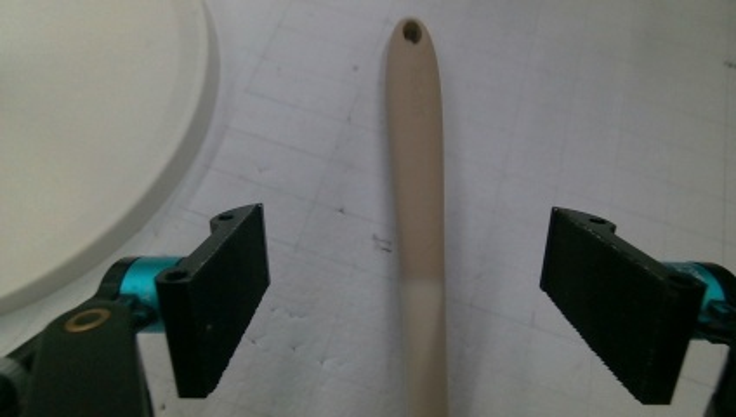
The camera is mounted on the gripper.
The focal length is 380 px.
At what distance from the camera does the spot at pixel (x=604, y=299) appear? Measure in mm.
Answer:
approx. 77 mm
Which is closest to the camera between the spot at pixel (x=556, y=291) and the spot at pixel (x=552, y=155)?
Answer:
the spot at pixel (x=556, y=291)
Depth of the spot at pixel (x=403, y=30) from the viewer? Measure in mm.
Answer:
approx. 170 mm
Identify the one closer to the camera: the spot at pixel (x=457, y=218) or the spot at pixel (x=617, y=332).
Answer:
the spot at pixel (x=617, y=332)
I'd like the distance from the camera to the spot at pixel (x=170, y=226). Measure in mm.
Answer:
approx. 147 mm
